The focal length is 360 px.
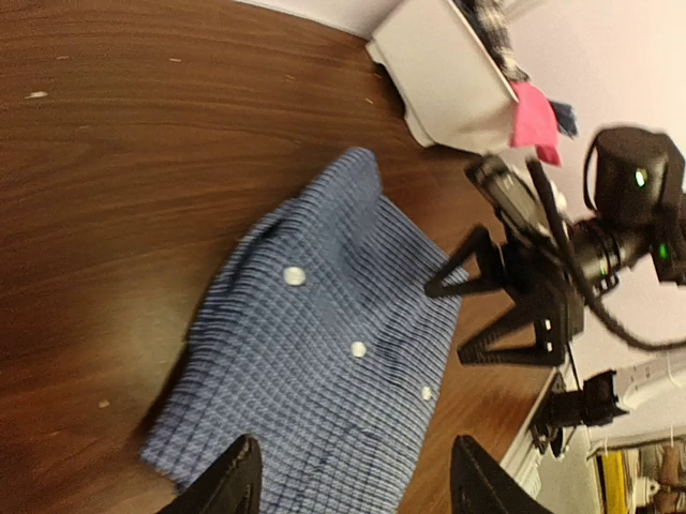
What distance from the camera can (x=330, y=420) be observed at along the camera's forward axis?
245 millimetres

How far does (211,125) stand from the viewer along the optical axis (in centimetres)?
29.0

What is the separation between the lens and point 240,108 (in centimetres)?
31.8

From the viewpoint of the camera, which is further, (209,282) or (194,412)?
(209,282)

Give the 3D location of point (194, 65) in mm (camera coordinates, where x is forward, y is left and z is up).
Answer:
(294, 155, 200)

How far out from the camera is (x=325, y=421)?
241 millimetres

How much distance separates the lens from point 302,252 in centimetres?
26.4

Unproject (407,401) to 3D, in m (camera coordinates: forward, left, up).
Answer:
(0.292, -0.048, -0.114)

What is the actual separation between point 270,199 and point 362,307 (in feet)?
0.409

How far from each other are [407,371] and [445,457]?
13.9cm

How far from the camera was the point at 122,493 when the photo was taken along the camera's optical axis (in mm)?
160

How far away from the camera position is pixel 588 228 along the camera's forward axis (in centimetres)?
24.6

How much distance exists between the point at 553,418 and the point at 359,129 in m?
0.570

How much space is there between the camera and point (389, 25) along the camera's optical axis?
1.600 feet

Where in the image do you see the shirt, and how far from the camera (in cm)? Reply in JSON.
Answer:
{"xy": [322, 375], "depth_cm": 25.3}

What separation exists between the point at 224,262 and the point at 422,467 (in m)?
0.276

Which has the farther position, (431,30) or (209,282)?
(431,30)

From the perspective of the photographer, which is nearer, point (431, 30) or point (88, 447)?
point (88, 447)
